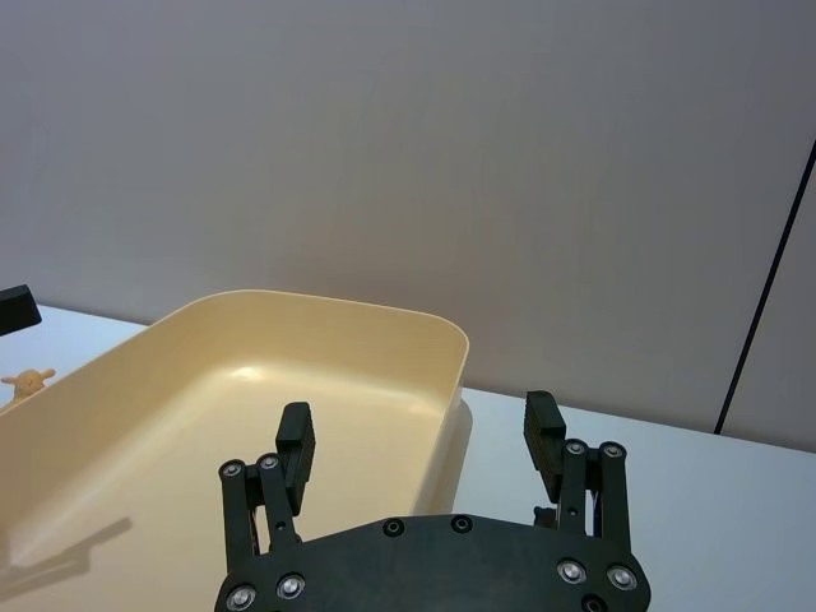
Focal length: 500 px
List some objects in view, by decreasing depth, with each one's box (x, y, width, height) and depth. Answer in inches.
- small orange animal toy: [0, 368, 56, 44], 14.1 in
- beige plastic bin: [0, 291, 469, 321], 13.4 in

